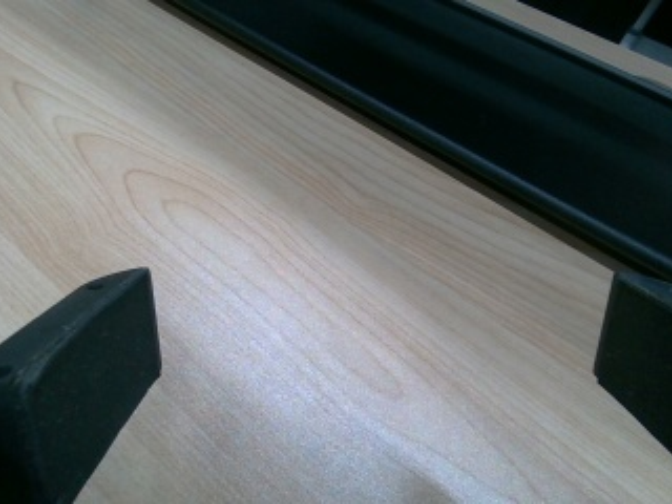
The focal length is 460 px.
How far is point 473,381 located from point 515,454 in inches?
1.24

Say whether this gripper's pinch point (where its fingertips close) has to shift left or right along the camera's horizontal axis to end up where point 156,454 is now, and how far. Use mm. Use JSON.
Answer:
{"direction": "left", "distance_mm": 67}

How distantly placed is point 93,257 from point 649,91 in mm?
466

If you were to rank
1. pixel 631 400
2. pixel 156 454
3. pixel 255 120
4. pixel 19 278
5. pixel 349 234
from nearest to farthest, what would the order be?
pixel 631 400 → pixel 156 454 → pixel 19 278 → pixel 349 234 → pixel 255 120

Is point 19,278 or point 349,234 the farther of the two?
point 349,234

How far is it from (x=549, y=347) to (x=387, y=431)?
0.307 feet

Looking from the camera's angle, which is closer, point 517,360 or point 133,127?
point 517,360

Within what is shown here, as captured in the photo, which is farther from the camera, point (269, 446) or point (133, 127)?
point (133, 127)

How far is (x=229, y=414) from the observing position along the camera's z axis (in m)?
0.161

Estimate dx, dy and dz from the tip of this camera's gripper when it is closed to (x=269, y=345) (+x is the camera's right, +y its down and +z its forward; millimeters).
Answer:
(-35, 31, 71)

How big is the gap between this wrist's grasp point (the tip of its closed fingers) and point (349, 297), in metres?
0.097

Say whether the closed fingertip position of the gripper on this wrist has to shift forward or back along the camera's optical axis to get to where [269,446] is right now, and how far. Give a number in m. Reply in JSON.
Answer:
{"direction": "forward", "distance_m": 0.044}

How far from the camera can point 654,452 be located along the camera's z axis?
186 millimetres

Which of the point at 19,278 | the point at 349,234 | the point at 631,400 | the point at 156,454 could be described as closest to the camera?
the point at 631,400

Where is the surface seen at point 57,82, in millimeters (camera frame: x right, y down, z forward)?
(-167, -102, 273)

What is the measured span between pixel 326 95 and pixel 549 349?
8.78 inches

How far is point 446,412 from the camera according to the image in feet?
0.587

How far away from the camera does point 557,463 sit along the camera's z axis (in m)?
0.174

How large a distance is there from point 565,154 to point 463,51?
0.473 ft

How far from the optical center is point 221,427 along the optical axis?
158 mm

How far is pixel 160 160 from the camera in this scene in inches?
9.64

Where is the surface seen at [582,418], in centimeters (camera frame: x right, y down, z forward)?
(10.3, 7.0, 19.0)

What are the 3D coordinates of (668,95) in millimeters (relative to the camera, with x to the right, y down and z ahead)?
(298, -140, 406)

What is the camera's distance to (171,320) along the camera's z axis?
182mm

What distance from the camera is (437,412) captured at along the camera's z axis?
0.585 feet

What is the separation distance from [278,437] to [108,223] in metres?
0.124

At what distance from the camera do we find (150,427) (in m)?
0.153
